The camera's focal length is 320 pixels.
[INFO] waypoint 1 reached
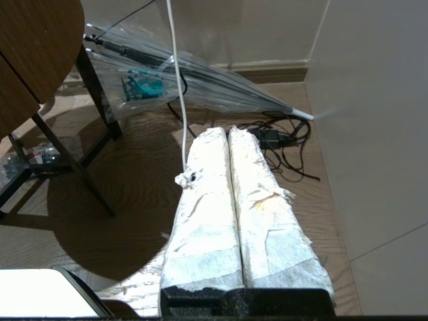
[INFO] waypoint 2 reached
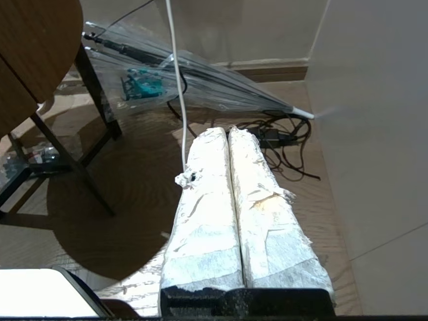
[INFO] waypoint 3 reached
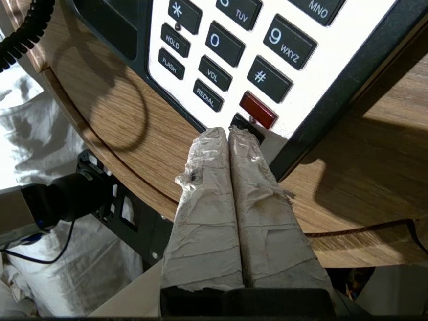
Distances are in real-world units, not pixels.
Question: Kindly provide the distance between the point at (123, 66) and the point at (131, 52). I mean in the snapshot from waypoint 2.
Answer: 0.039 m

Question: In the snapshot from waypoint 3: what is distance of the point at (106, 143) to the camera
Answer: 0.279 m

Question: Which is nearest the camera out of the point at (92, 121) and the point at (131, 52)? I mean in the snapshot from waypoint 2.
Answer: the point at (131, 52)

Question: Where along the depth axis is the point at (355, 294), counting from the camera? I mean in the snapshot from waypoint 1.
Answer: 0.621 m

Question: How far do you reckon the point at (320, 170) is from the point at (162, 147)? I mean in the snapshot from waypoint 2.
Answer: 0.411 m

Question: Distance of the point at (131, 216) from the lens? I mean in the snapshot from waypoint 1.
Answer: 0.759 m

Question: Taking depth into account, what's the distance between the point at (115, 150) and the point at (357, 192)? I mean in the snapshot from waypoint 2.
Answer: 0.604 m

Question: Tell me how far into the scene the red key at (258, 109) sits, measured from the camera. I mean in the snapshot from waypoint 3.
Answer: 0.111 m

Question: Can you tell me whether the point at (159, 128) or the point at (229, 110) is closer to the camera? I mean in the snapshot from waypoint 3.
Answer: the point at (229, 110)

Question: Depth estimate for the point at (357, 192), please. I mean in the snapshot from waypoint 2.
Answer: 0.576 m

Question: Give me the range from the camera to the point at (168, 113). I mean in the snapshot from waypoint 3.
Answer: 0.201 m

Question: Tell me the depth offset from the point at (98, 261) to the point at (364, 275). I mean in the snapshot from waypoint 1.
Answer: -0.115 m

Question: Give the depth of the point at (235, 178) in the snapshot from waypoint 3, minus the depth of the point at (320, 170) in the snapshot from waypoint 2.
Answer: -0.637 m

